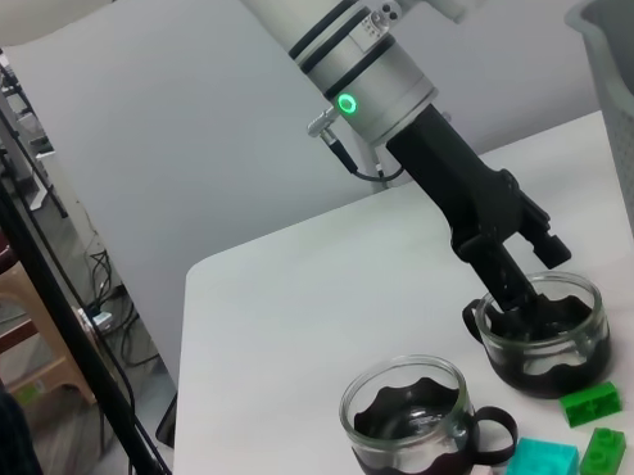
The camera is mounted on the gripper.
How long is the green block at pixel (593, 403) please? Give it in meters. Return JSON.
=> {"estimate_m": 0.03}
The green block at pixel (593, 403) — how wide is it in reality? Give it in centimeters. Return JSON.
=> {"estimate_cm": 2}
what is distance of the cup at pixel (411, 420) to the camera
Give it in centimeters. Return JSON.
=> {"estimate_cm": 46}
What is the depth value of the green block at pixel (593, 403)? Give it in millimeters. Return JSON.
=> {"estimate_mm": 441}
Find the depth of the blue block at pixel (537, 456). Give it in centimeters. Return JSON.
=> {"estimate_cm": 42}
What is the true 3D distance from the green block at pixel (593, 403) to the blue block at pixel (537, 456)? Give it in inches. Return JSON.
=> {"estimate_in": 2}
